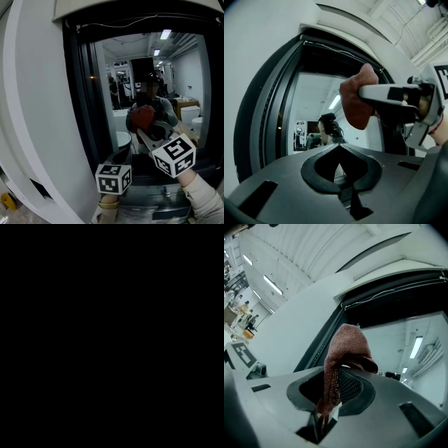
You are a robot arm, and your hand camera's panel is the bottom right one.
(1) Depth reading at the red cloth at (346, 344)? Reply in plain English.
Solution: 3.6 in, roughly.
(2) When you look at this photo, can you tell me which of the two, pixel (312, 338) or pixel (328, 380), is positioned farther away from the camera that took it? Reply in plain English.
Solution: Pixel (312, 338), it's more distant.
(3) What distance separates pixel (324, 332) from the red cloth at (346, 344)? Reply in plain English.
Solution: approx 12.2 in
